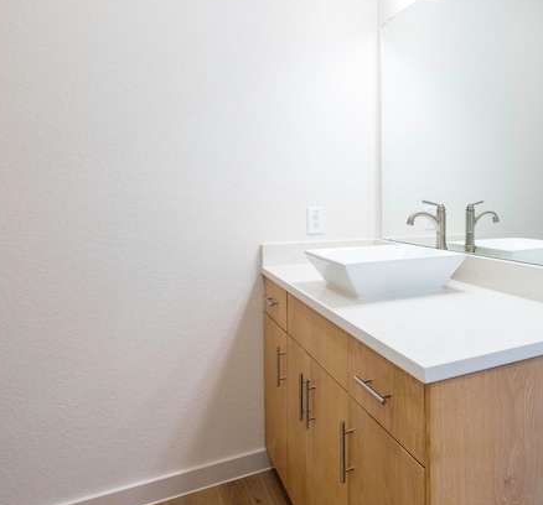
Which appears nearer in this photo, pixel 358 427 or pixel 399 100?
pixel 358 427

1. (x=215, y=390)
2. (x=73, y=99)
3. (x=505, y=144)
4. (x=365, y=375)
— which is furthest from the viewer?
(x=215, y=390)

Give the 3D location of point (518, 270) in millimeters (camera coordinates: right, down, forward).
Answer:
(738, 51, 1108)

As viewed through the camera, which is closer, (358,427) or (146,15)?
(358,427)

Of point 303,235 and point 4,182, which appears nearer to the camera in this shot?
point 4,182

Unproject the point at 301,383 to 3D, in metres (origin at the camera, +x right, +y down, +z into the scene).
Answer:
(0.10, 0.41, 1.29)

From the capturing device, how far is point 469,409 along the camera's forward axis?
0.71m

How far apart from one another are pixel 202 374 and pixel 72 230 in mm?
743

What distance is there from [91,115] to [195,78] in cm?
41

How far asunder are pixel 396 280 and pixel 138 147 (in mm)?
1047

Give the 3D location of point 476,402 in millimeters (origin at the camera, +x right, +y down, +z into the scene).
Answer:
(381, 275, 720)

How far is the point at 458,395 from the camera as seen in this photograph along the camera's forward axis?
0.70 m

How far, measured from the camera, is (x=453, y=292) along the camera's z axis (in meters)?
1.20

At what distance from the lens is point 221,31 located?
151 cm

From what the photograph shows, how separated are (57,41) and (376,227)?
4.83 feet

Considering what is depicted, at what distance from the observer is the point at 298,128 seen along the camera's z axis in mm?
1654

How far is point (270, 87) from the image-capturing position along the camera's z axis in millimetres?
1598

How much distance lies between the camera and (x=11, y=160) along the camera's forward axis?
1362 millimetres

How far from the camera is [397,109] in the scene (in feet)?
5.41

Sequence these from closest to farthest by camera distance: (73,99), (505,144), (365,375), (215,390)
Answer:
(365,375) < (505,144) < (73,99) < (215,390)

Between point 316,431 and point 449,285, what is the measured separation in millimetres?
636

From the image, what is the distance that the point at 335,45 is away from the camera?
65.8 inches

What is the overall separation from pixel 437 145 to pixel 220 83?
91 cm
